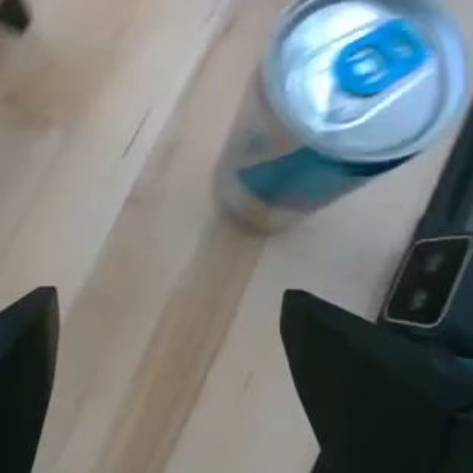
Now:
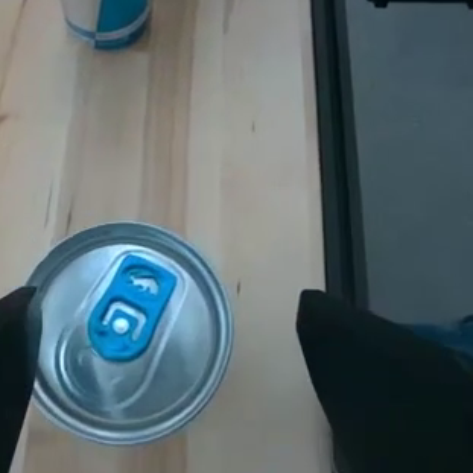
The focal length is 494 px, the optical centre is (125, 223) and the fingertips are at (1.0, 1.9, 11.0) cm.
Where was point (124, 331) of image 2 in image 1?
[362, 74]
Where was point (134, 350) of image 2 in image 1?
[366, 90]
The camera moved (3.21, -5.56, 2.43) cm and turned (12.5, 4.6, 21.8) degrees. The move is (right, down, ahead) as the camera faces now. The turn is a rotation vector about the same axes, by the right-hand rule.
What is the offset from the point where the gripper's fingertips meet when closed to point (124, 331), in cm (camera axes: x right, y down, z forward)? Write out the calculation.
Same point in image 1: (362, 74)
Lens distortion: small
Corrected for the turn = (362, 74) rotated by (-12.5, -4.6, -21.8) degrees = (258, 123)
Disparity in y = 123 − 331 = -208 px
Pixels from centre = 123 − 223 = -100 px
Depth = (focal length × move down − pixels from centre × move ahead) ÷ disparity = (494 × (-5.56) − (-100) × 2.43) ÷ (-208) = (-2746.64 − (-243)) ÷ (-208) = -2503.64 ÷ (-208) = 12.0 cm
Right of the camera = (x − centre x) × depth ÷ focal length = (124 − 125) × 12.0 ÷ 494 = 0.0 cm
Down from the camera = (y − centre y) × depth ÷ focal length = (331 − 223) × 12.0 ÷ 494 = 2.6 cm
From the fingertips = (right, down, depth) − fingertips = (0.0, 2.6, 12.0) − (1.0, 1.9, 11.0) = (-1.0, 0.7, 1.0) cm
Is that point where the fingertips would close? maybe
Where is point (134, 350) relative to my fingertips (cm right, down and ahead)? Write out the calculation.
Same point in image 1: (366, 90)
Lens distortion: small
Corrected for the turn = (366, 90) rotated by (-12.5, -4.6, -21.8) degrees = (268, 135)
Disparity in y = 135 − 350 = -215 px
Pixels from centre = 135 − 223 = -88 px
Depth = (focal length × move down − pixels from centre × move ahead) ÷ disparity = (494 × (-5.56) − (-88) × 2.43) ÷ (-215) = (-2746.64 − (-213.84)) ÷ (-215) = -2532.8 ÷ (-215) = 11.8 cm
Right of the camera = (x − centre x) × depth ÷ focal length = (134 − 125) × 11.8 ÷ 494 = 0.2 cm
Down from the camera = (y − centre y) × depth ÷ focal length = (350 − 223) × 11.8 ÷ 494 = 3.0 cm
From the fingertips = (right, down, depth) − fingertips = (0.2, 3.0, 11.8) − (1.0, 1.9, 11.0) = (-0.8, 1.1, 0.8) cm
Is that point where the fingertips would close? maybe
